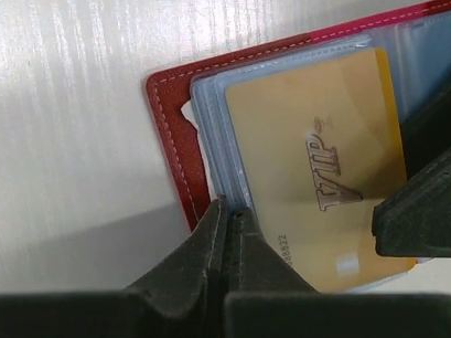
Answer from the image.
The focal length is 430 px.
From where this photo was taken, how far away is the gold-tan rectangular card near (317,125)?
14.7 cm.
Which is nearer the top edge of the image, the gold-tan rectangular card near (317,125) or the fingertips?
The gold-tan rectangular card near (317,125).
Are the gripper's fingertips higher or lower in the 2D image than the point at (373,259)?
Higher.
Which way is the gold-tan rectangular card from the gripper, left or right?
Right.
